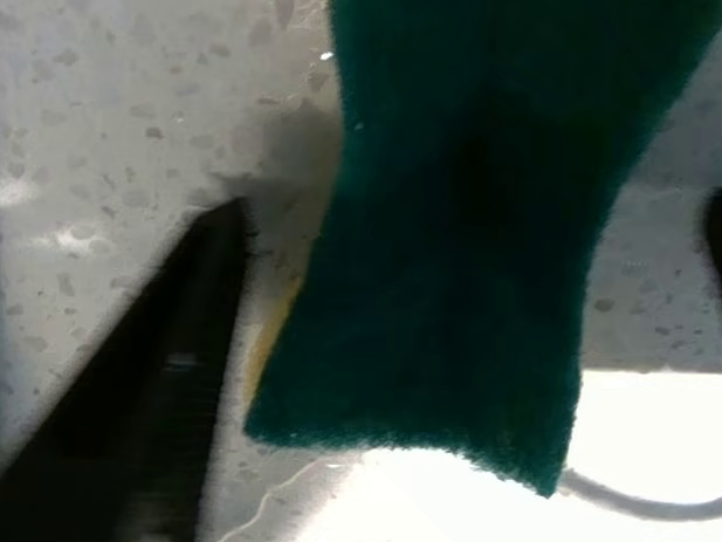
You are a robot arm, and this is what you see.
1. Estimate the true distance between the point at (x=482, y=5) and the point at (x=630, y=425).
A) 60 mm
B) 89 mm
B
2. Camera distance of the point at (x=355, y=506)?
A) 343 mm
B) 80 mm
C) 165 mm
C
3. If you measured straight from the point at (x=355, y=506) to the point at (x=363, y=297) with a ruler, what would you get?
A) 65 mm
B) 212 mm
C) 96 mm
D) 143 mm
A
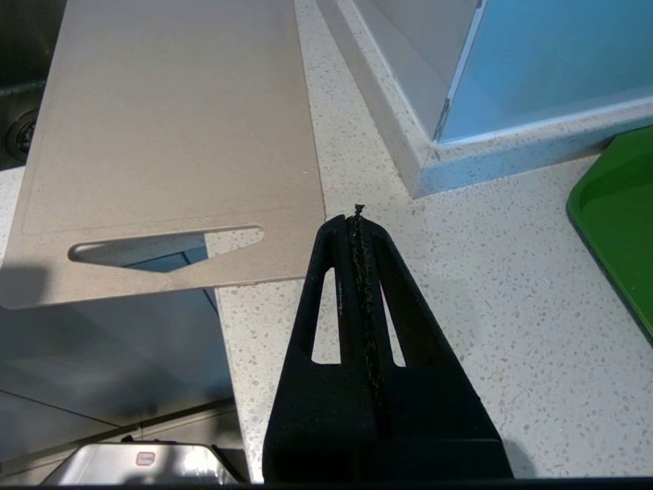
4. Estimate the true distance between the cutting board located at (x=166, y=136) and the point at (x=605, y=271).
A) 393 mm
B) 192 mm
A
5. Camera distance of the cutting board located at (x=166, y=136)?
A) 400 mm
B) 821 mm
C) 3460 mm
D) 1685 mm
A
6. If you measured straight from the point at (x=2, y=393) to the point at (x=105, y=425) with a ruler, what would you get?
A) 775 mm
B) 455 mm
B
